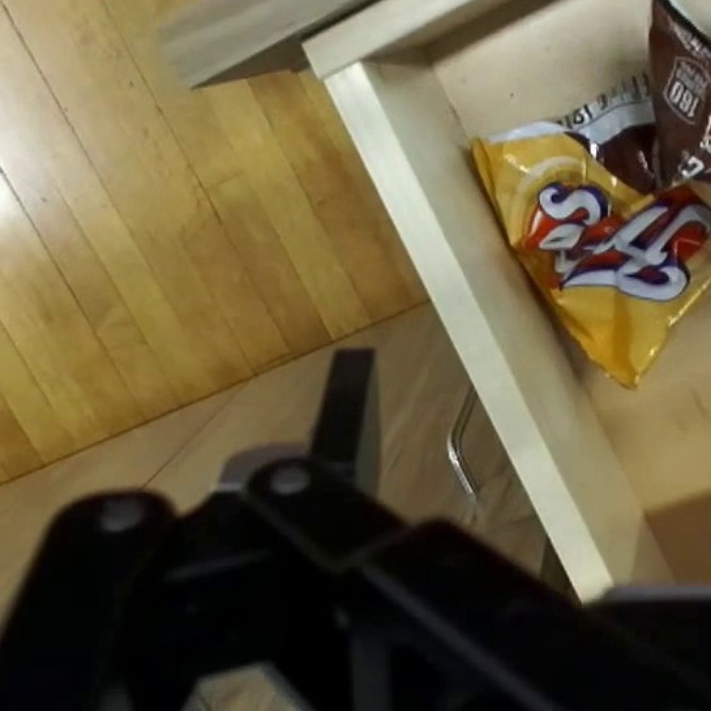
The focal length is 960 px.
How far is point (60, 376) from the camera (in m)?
1.313
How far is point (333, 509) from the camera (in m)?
0.110
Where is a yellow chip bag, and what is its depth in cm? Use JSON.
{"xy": [624, 249], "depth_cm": 34.7}
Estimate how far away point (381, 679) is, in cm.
9.9
